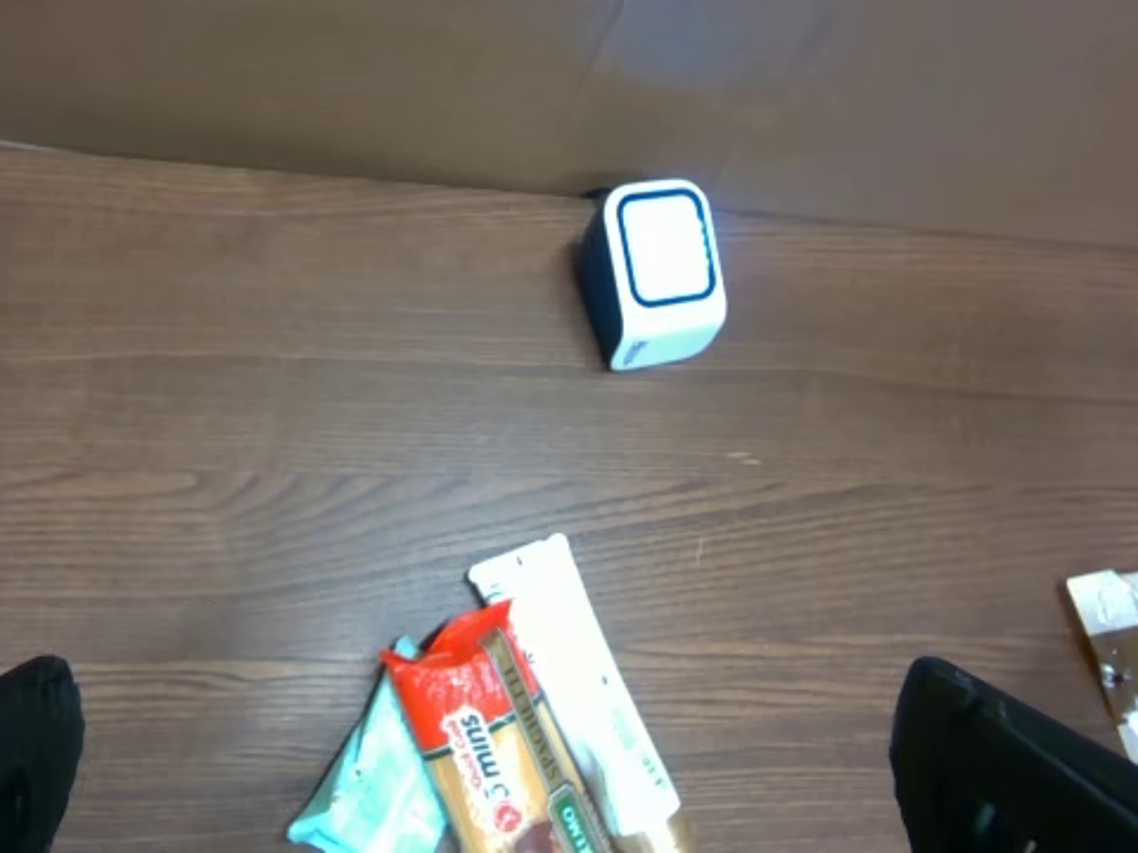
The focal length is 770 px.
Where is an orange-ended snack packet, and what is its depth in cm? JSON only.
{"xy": [501, 766], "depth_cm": 45.1}
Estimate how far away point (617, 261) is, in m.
0.563
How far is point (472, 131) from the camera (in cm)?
59.7
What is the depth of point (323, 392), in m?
0.563
